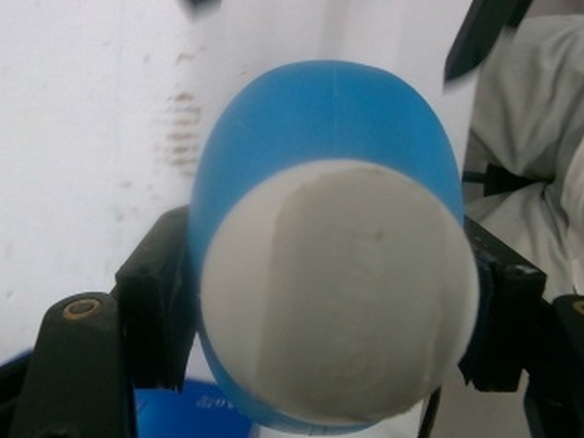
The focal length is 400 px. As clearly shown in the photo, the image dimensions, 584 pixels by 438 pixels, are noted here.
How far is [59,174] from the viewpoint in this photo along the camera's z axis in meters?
0.36

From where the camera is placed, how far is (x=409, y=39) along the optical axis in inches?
12.47

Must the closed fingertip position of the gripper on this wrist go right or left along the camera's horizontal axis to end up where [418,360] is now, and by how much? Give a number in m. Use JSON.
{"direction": "right", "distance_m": 0.018}

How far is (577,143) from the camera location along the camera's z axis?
0.41 metres

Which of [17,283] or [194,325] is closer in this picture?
[194,325]

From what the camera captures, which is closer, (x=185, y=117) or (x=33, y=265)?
(x=185, y=117)

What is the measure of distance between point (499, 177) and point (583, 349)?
51.0 cm

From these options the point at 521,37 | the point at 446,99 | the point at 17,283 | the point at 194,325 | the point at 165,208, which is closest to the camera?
the point at 194,325

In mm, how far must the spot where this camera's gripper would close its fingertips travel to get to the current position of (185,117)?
265

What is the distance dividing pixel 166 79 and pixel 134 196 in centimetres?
10.8

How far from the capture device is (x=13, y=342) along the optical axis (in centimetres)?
38.7

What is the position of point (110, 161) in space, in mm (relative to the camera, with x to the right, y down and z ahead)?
(-166, -53, 351)

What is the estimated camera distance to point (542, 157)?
456 mm

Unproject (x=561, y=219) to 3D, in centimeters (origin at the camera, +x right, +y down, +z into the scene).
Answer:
(29.5, 0.1, 44.8)

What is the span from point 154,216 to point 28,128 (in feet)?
0.48

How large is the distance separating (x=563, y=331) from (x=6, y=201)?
0.44 meters

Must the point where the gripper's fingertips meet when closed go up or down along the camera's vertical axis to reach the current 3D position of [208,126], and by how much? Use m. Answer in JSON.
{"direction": "up", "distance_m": 0.086}

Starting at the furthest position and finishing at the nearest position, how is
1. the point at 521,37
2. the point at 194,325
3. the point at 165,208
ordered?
the point at 521,37
the point at 165,208
the point at 194,325

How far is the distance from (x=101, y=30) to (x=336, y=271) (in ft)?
1.20

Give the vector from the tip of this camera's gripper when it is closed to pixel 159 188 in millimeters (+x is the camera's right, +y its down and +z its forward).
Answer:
(-124, -34, 238)

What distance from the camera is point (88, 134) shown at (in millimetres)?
350

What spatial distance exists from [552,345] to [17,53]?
44.0 centimetres

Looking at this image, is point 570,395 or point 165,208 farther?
point 165,208

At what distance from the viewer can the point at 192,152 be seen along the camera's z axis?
13.52 inches

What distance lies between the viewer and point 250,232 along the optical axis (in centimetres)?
6.8

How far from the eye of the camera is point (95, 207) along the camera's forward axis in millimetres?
358

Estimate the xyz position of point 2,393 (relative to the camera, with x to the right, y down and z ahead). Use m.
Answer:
(-0.050, 0.030, 0.065)
